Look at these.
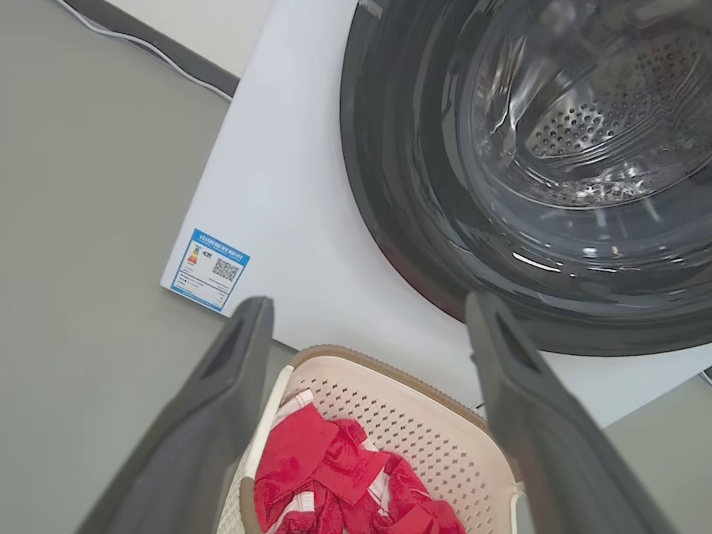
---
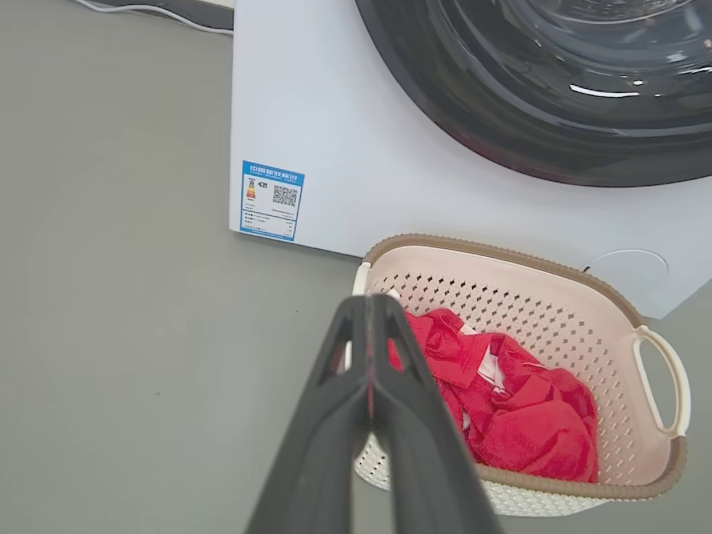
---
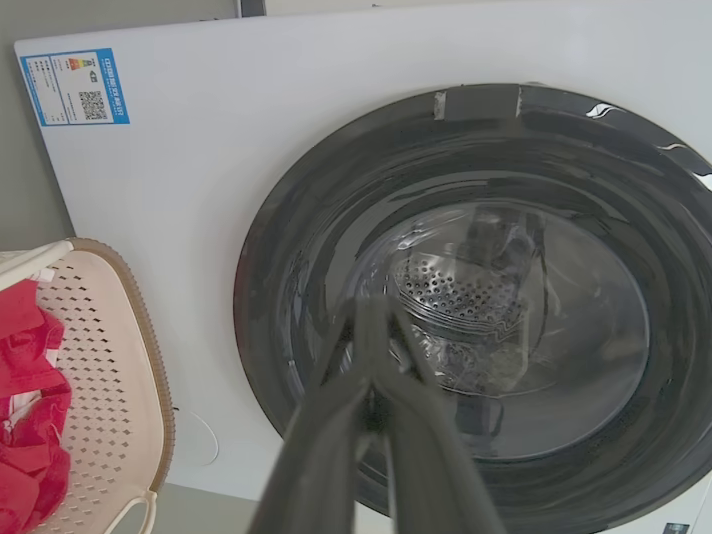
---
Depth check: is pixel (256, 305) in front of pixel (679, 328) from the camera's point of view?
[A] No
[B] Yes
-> [A] No
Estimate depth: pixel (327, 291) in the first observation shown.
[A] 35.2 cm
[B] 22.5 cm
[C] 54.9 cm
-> [C] 54.9 cm
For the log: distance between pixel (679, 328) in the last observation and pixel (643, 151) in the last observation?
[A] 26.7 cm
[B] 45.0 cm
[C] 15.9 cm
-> [C] 15.9 cm
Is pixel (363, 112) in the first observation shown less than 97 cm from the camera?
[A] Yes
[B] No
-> [A] Yes
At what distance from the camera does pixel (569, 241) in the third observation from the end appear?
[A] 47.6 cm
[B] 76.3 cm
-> [A] 47.6 cm
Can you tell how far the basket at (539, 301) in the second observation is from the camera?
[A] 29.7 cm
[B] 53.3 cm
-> [B] 53.3 cm
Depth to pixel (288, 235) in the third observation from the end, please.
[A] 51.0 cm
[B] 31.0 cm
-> [A] 51.0 cm
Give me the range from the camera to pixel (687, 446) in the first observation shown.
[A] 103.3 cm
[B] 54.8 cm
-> [A] 103.3 cm
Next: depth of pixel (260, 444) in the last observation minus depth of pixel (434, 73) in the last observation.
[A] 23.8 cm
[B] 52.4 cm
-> [A] 23.8 cm
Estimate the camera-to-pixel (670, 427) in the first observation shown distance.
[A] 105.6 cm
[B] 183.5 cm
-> [A] 105.6 cm
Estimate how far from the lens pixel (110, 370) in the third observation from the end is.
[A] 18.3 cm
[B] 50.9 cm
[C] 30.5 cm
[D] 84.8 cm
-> [B] 50.9 cm
